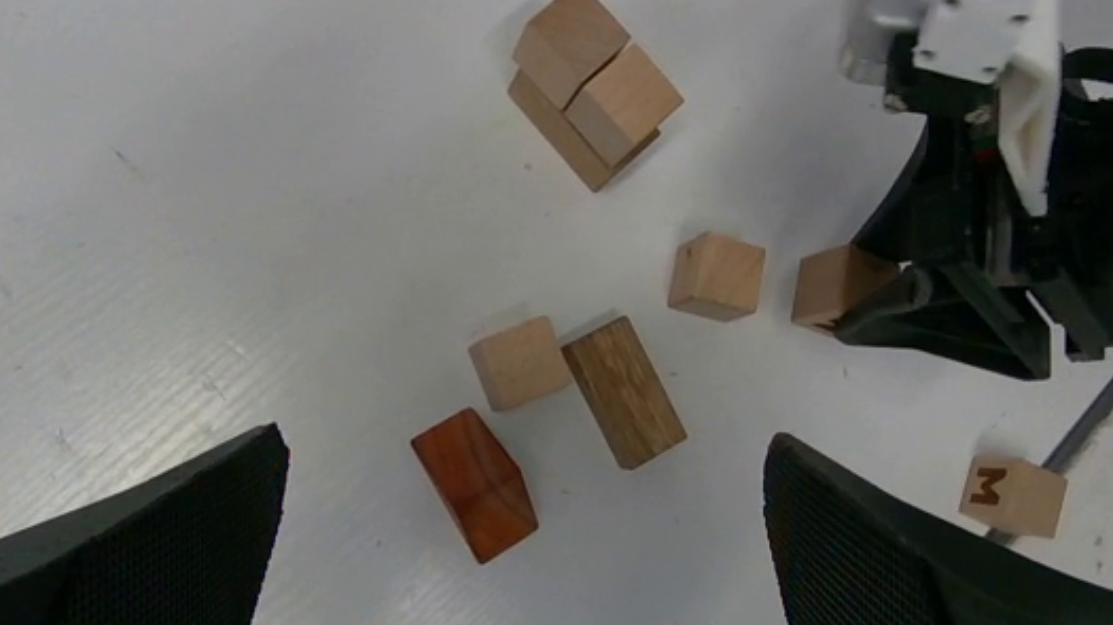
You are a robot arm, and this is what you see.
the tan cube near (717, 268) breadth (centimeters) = 3.8
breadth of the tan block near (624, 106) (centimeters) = 3.8
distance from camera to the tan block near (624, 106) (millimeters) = 316
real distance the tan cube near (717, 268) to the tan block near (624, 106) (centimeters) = 8.1
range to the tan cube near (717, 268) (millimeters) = 353
